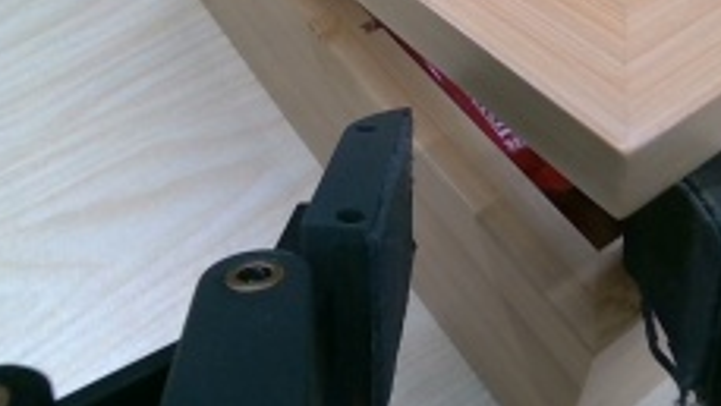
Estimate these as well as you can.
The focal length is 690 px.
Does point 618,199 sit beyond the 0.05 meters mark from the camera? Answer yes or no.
yes
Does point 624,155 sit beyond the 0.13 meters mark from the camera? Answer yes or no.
no
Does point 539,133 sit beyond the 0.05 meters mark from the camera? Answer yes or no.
yes
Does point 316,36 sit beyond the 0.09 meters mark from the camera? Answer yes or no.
yes
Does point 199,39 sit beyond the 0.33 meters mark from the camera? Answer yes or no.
no
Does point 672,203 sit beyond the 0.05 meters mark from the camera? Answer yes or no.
yes
